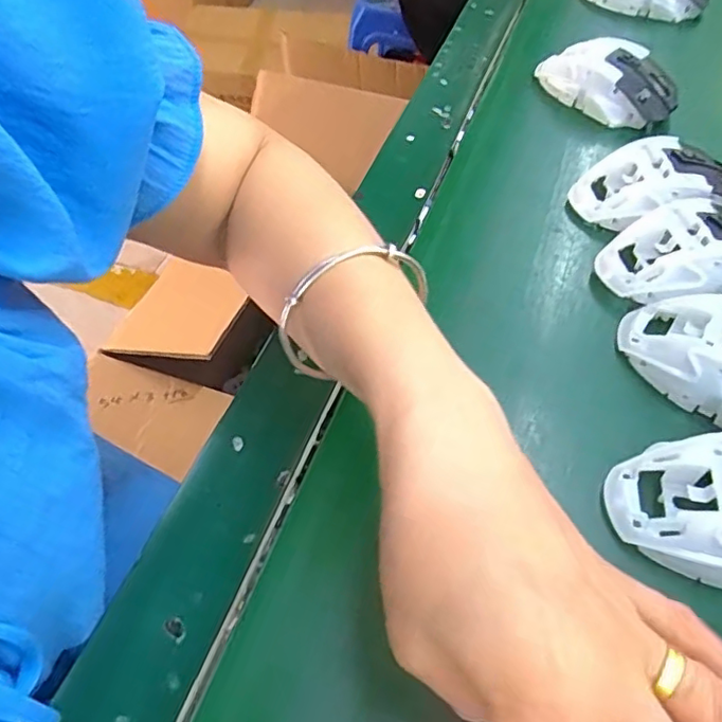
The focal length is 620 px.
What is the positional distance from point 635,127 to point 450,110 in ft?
0.472

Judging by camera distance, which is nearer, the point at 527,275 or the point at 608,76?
the point at 527,275

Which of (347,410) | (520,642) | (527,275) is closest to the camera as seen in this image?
(520,642)

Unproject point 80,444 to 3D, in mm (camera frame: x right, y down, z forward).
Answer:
(-105, 31, 238)

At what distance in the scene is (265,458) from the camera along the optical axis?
31.3 centimetres

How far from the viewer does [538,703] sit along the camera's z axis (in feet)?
0.534

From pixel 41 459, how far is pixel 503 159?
1.258ft

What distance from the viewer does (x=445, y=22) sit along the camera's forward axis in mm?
1258

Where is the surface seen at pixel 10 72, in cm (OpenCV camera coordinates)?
(-10.8, -8.9, 18.9)

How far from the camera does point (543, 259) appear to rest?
38.9cm

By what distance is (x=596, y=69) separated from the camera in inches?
18.45

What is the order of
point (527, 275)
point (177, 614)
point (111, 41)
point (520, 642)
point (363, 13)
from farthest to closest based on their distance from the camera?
1. point (363, 13)
2. point (527, 275)
3. point (177, 614)
4. point (111, 41)
5. point (520, 642)

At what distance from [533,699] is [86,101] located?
0.727 feet

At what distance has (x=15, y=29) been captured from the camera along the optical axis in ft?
0.606

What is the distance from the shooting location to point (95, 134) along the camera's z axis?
0.208 meters

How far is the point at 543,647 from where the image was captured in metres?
0.166

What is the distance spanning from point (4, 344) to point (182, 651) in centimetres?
14.5

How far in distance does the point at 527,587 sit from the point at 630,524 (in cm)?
13.6

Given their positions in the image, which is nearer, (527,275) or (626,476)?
(626,476)

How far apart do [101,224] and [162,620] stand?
0.165 meters

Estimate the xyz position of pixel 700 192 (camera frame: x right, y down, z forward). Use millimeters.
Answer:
(212, -106, 379)

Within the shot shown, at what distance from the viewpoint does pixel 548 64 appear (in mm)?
497

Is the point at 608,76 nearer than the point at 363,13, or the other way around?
the point at 608,76
